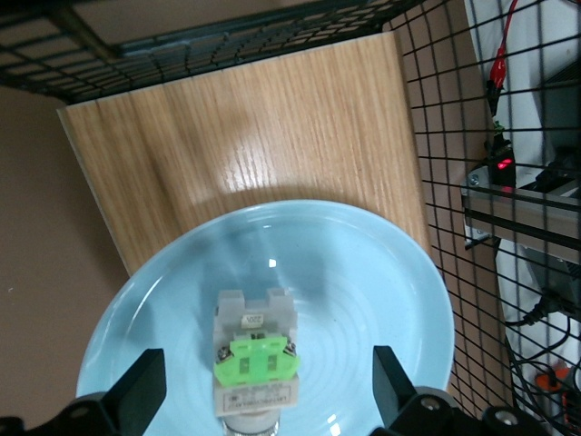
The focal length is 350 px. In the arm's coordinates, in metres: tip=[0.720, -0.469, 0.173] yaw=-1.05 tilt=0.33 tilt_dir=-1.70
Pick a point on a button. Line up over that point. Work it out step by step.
Button: at (257, 359)
Going straight down, the gripper lands at: (271, 354)
Offset right in the picture ~ -0.007 m
Offset up in the picture ~ 0.004 m
Picture right, in the arm's axes = (cos(yaw), sin(yaw)) = (cos(-1.05), sin(-1.05)) = (0.498, -0.867)
Picture up, in the arm's axes = (-sin(yaw), cos(yaw)) = (0.867, 0.498)
Move = offset right * picture right + offset up * picture up = -0.007 * (0.498, -0.867) + 0.004 * (0.867, 0.498) = (0.000, 0.008) m
Goal = tip + move = (0.720, -0.469) + (0.000, 0.008) = (0.720, -0.461) m
Distance to move = sqrt(0.000**2 + 0.008**2) = 0.008 m
Lined up to begin with (within 0.02 m)? 0.008 < 0.02, so yes
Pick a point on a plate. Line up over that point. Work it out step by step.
Plate: at (364, 281)
Going straight down, the gripper lands at: (271, 354)
Offset right in the picture ~ 0.055 m
Offset up in the picture ~ 0.022 m
Picture right, in the arm's axes = (cos(yaw), sin(yaw)) = (cos(-1.05), sin(-1.05)) = (0.498, -0.867)
Picture up, in the arm's axes = (-sin(yaw), cos(yaw)) = (0.867, 0.498)
Move = offset right * picture right + offset up * picture up = 0.055 * (0.498, -0.867) + 0.022 * (0.867, 0.498) = (0.046, -0.037) m
Goal = tip + move = (0.720, -0.469) + (0.046, -0.037) = (0.766, -0.506) m
Distance to move = sqrt(0.046**2 + (-0.037)**2) = 0.059 m
Lined up to begin with (within 0.02 m)? 0.059 >= 0.02, so no
